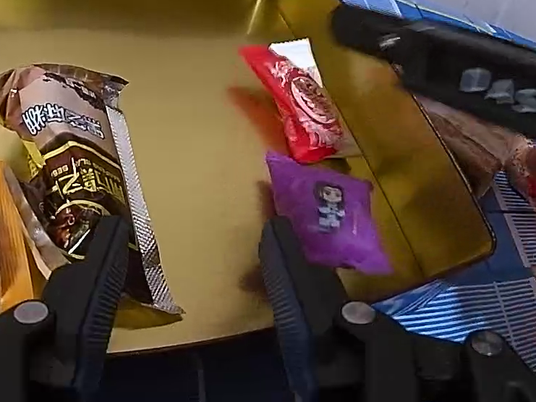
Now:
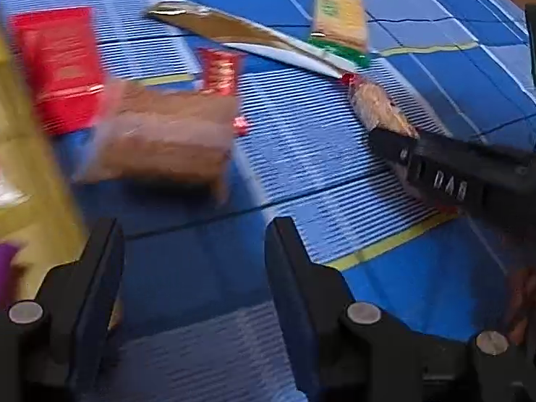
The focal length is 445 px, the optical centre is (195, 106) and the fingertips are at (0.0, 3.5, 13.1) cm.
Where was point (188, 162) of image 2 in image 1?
[479, 160]
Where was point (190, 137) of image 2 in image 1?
[481, 142]
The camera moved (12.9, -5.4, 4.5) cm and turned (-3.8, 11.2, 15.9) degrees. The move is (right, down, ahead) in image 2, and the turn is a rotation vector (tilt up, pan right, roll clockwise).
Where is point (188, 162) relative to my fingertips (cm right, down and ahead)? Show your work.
Match in image 1: (479, 160)
Lens distortion: too large to triangulate
Depth ≈ 22.0 cm
Right of the camera = (x - centre x) × depth / focal length = (188 - 195) × 22.0 / 445 = -0.3 cm
Down from the camera = (y - centre y) × depth / focal length = (162 - 106) × 22.0 / 445 = 2.8 cm
From the fingertips = (right, down, depth) - fingertips = (-0.3, 2.8, 22.0) - (0.0, 3.5, 13.1) = (-0.3, -0.7, 8.9) cm
Between the fingers? no
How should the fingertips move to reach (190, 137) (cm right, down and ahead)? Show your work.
Match in image 1: (481, 142)
Lens distortion: too large to triangulate
Depth ≈ 22.7 cm
Right of the camera = (x - centre x) × depth / focal length = (190 - 195) × 22.7 / 445 = -0.3 cm
Down from the camera = (y - centre y) × depth / focal length = (137 - 106) × 22.7 / 445 = 1.6 cm
From the fingertips = (right, down, depth) - fingertips = (-0.3, 1.6, 22.7) - (0.0, 3.5, 13.1) = (-0.3, -1.9, 9.6) cm
Between the fingers? no
